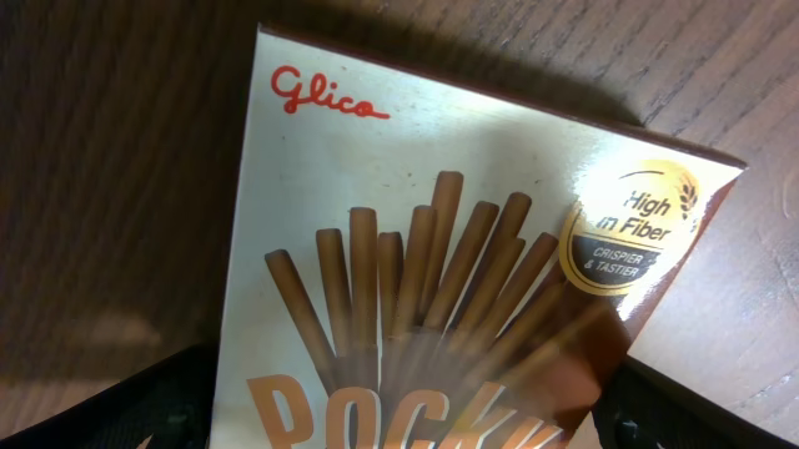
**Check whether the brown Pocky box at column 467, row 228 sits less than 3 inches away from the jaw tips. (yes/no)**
yes

